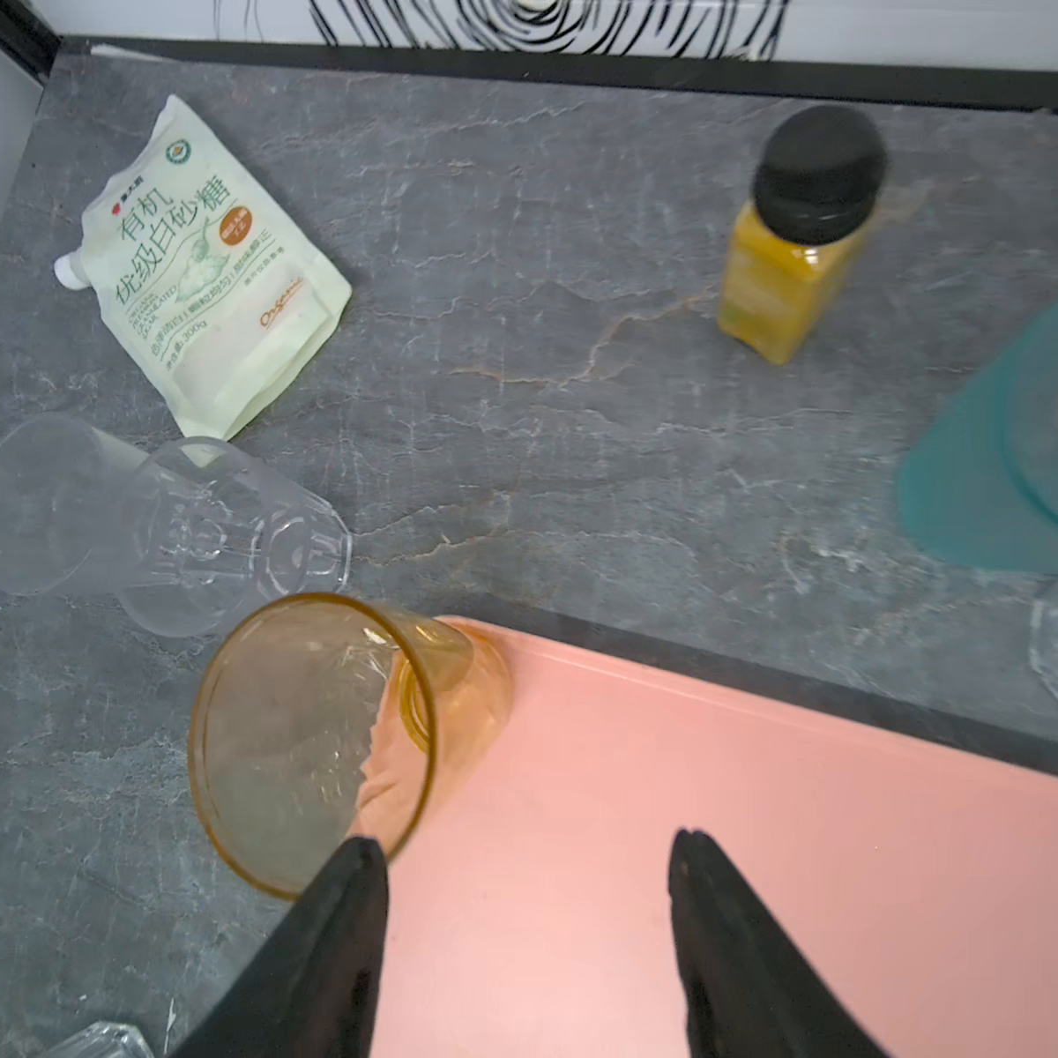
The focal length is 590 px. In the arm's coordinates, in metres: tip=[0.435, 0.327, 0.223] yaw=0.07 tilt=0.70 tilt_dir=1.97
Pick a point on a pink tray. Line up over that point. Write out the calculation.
Pink tray: at (1016, 912)
Going straight down, the gripper lands at: (626, 715)
Error right in the image: about 0.156 m
Error up in the image: about -0.070 m
Image right, in the arm's axes = (cos(yaw), sin(yaw)) = (cos(0.07), sin(0.07)) = (0.998, 0.070)
Image up, in the arm's axes = (-sin(yaw), cos(yaw)) = (-0.070, 0.998)
Move = error right * image right + error up * image up = 0.156 * (0.998, 0.070) + (-0.070) * (-0.070, 0.998) = (0.161, -0.059) m
Goal = tip + move = (0.435, 0.327) + (0.161, -0.059) = (0.596, 0.268) m
Distance to move = sqrt(0.161^2 + (-0.059)^2) = 0.171 m
Lined up before the move (within 0.02 m)? 0.171 >= 0.02, so no
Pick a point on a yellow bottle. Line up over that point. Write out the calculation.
Yellow bottle: at (799, 236)
Going straight down, the gripper lands at: (626, 715)
Error right in the image: about 0.074 m
Error up in the image: about 0.167 m
Image right, in the arm's axes = (cos(yaw), sin(yaw)) = (cos(0.07), sin(0.07)) = (0.998, 0.070)
Image up, in the arm's axes = (-sin(yaw), cos(yaw)) = (-0.070, 0.998)
Move = error right * image right + error up * image up = 0.074 * (0.998, 0.070) + 0.167 * (-0.070, 0.998) = (0.062, 0.172) m
Goal = tip + move = (0.435, 0.327) + (0.062, 0.172) = (0.497, 0.499) m
Distance to move = sqrt(0.062^2 + 0.172^2) = 0.183 m
Lined up before the move (within 0.02 m)? 0.183 >= 0.02, so no
